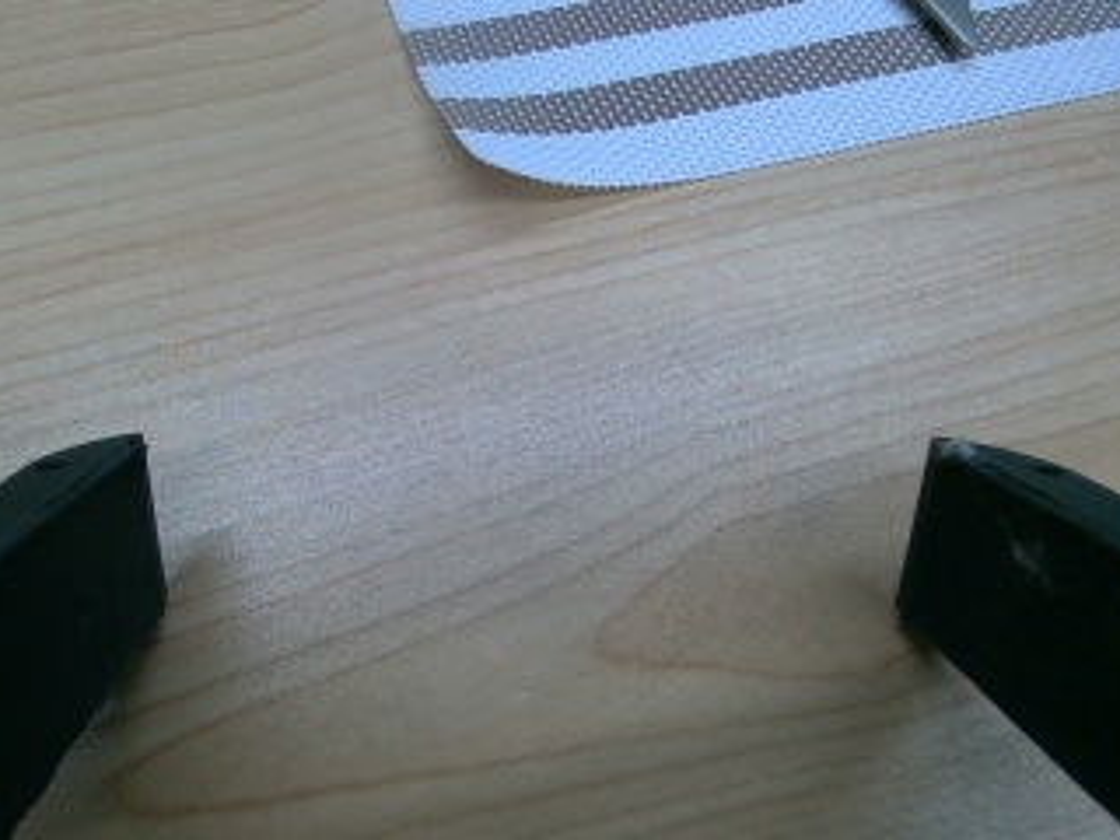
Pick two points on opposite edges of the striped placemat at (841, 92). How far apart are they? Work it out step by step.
Real size ≈ 12.2 cm
Edge pixels: (428, 92), (1104, 92)
Size in the image = 1104 − 428 = 676 px
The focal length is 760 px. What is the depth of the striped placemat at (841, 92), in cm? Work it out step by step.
Depth = focal length × real size ÷ size in the image = 760 × 12.2 ÷ 676 = 13.7 cm
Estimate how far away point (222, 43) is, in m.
0.14
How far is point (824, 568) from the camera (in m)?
0.10
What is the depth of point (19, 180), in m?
0.13
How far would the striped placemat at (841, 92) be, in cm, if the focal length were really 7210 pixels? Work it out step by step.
Depth = focal length × real size ÷ size in the image = 7210 × 12.2 ÷ 676 = 130.1 cm
